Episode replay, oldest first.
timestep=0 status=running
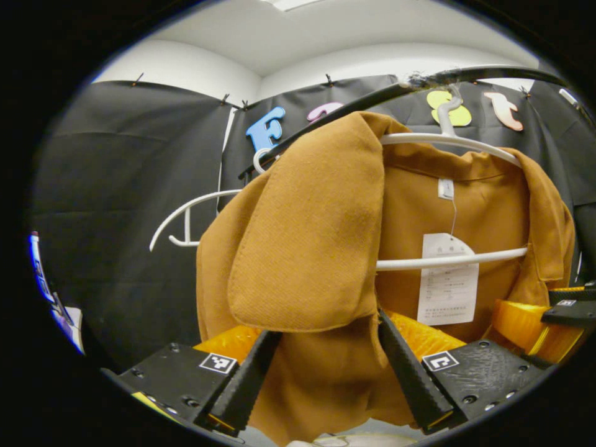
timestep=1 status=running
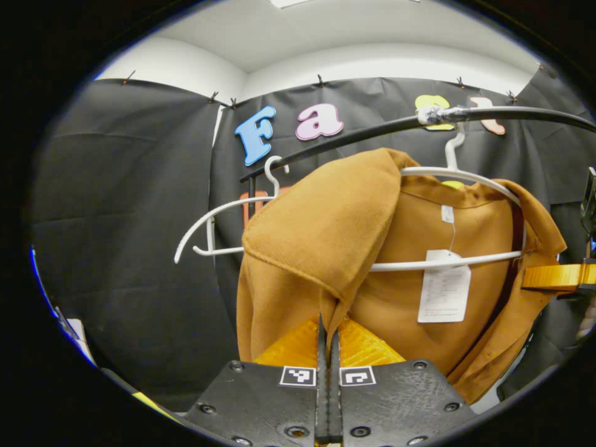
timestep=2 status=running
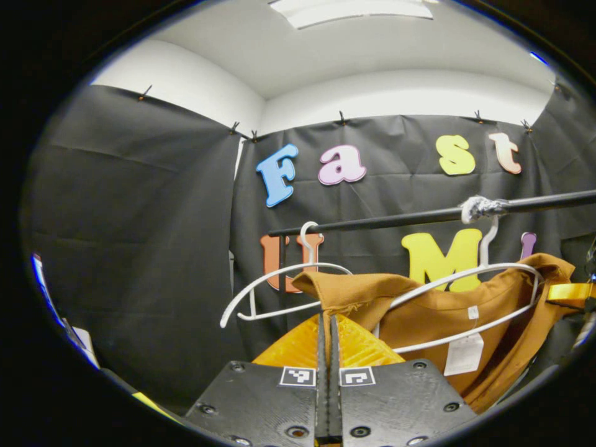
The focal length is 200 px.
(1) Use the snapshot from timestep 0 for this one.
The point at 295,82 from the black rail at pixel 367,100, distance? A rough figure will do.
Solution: Somewhere around 1.69 m.
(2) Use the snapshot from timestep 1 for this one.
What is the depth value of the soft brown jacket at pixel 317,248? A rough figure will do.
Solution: 0.11 m.
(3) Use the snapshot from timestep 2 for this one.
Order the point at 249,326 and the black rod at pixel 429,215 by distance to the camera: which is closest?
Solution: The black rod at pixel 429,215 sits closer.
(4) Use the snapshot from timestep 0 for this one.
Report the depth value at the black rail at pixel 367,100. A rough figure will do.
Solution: Looks like 0.14 m.
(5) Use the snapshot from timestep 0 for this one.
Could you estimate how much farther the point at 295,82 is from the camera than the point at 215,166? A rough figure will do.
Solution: Close to 0.42 m.
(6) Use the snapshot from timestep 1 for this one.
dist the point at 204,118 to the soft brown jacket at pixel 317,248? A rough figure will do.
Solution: 1.09 m
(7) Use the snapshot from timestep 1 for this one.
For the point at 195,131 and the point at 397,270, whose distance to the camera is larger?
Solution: The point at 195,131 lies farther out.
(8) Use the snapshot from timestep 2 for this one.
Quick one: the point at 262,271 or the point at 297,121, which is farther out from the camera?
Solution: The point at 297,121 sits farther back.
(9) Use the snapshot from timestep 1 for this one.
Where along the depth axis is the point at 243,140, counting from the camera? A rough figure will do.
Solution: 0.86 m or so.
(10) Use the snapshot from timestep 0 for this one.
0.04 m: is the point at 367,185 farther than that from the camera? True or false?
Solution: True
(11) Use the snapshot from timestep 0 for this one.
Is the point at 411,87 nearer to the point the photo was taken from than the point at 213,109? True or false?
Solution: True
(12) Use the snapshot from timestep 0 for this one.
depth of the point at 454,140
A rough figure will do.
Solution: Roughly 0.09 m.
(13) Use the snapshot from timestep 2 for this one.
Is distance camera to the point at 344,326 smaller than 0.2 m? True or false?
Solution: True
